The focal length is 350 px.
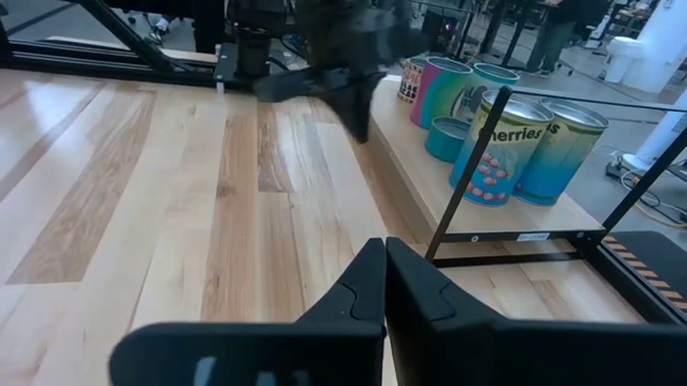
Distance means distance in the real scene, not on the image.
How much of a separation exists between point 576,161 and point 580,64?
18.191 feet

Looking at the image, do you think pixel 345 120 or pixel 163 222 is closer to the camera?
pixel 163 222

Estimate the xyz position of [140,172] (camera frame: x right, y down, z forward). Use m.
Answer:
(-0.231, -0.025, 0.377)

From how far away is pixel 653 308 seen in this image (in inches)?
12.94

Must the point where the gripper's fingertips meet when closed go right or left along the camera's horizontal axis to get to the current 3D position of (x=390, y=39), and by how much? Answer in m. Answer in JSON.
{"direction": "right", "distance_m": 0.026}

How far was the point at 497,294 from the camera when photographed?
12.85 inches

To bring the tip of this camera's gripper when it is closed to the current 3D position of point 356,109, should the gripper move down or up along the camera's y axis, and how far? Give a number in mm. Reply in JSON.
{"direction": "up", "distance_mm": 111}

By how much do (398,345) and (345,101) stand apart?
314 mm

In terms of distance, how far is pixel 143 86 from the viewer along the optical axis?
1.806ft

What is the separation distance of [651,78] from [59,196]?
5.917 m

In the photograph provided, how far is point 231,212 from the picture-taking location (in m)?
0.352

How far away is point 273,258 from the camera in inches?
12.32

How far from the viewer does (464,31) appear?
13.916 ft

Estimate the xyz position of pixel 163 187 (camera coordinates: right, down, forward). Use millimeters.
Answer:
(-198, -8, 365)

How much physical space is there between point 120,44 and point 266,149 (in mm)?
443

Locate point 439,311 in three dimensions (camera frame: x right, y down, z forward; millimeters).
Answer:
(16, 21, 61)

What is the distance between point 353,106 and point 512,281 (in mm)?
243

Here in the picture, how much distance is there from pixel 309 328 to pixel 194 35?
1.090 meters

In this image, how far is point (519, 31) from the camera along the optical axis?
13.674ft

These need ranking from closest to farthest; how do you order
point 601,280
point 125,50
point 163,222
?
point 163,222 → point 601,280 → point 125,50

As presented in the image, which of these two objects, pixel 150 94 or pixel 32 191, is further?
pixel 150 94

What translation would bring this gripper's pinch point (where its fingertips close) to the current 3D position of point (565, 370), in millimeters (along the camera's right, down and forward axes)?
(11, -1, -74)

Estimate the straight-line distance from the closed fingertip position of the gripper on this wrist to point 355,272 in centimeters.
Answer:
3.3

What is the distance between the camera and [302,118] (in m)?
0.557

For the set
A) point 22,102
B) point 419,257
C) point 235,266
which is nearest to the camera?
point 419,257

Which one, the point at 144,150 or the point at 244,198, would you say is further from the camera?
the point at 144,150

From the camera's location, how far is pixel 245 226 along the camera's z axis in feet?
1.112
